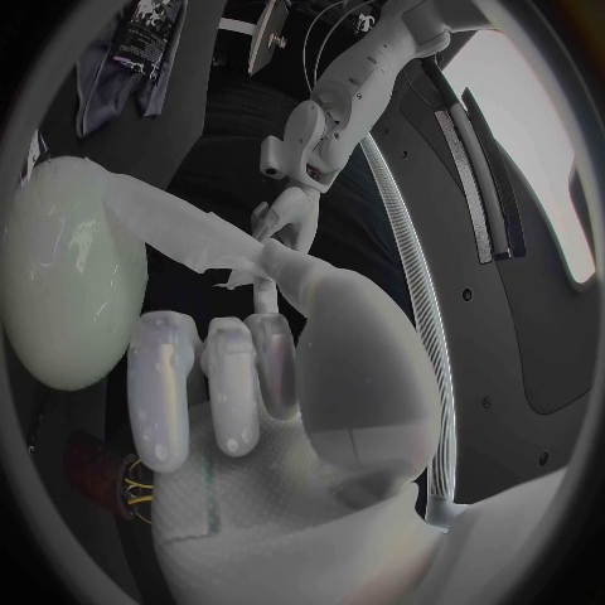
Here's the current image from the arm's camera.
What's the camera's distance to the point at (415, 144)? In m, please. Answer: About 1.294 meters.
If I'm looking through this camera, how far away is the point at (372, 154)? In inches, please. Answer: About 73.3 inches.
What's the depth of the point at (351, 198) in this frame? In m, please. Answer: About 1.342 meters.
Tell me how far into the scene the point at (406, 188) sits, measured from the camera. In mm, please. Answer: About 1450 millimeters.
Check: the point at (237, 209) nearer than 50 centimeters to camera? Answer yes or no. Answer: No.
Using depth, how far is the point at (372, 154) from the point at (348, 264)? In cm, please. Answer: About 177.6 centimeters.
